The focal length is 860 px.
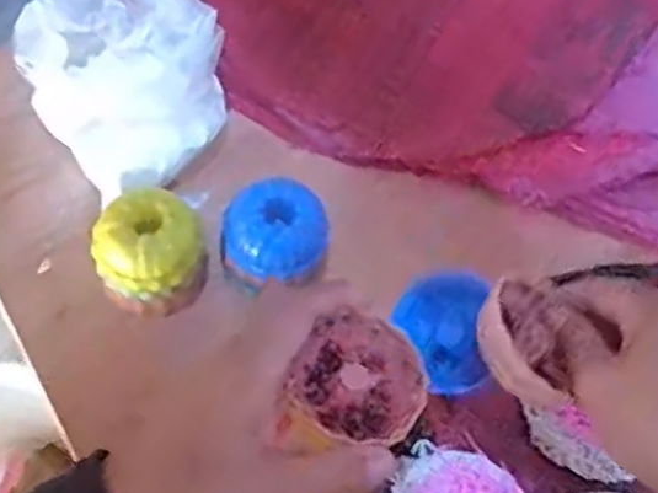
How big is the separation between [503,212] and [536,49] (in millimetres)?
114

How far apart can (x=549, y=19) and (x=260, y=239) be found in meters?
0.27

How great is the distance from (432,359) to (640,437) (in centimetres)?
13.3

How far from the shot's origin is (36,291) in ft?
1.63

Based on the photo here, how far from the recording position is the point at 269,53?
590mm

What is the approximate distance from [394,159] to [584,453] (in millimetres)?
214

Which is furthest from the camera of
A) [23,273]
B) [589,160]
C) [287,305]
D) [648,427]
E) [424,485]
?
[589,160]

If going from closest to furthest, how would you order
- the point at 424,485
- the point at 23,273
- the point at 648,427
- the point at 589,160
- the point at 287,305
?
the point at 648,427
the point at 287,305
the point at 424,485
the point at 23,273
the point at 589,160

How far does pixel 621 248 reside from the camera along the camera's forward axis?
54.6 centimetres

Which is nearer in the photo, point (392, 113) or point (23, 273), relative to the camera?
point (23, 273)

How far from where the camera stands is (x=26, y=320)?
486 millimetres

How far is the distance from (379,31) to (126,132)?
196 millimetres

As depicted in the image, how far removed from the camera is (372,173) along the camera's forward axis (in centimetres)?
55.6

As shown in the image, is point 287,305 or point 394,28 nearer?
point 287,305

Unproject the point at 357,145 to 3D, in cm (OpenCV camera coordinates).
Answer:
(1.8, -6.6, 56.4)

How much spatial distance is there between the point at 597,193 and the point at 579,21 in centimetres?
12.4

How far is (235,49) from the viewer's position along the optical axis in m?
0.59

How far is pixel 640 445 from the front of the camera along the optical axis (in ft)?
1.08

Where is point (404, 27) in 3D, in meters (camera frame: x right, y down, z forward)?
(0.052, -0.151, 0.595)

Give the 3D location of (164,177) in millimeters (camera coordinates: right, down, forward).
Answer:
(-101, -42, 524)

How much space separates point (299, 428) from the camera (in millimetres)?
356

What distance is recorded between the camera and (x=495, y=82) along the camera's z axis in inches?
22.25

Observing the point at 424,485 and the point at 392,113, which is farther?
the point at 392,113
